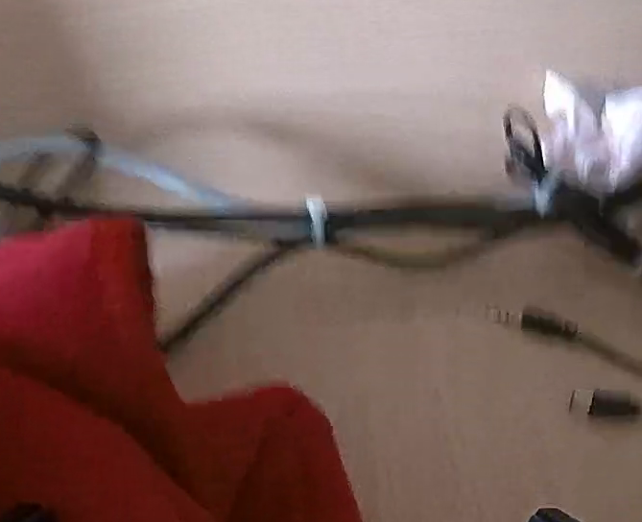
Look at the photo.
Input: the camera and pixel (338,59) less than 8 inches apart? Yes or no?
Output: No.
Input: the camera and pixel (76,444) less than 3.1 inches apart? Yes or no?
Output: No.
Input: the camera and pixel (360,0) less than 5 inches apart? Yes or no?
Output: No.
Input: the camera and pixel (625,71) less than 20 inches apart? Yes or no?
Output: Yes.
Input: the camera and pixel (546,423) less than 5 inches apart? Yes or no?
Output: No.
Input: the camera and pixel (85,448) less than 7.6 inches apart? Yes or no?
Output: Yes.
